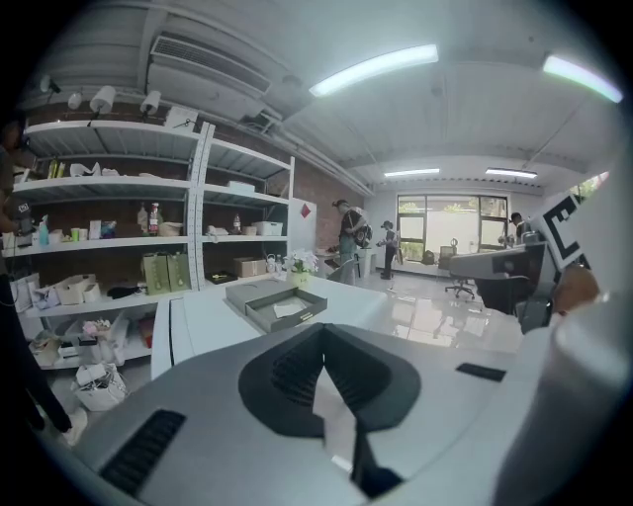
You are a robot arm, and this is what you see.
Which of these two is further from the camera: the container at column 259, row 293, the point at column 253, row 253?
the point at column 253, row 253
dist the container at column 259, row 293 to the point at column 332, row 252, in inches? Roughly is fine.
98in
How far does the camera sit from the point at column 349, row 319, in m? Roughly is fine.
0.45m
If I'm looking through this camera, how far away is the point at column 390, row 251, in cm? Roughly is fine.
352cm
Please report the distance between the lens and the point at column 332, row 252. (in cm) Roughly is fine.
296cm
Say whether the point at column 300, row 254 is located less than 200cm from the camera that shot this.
yes
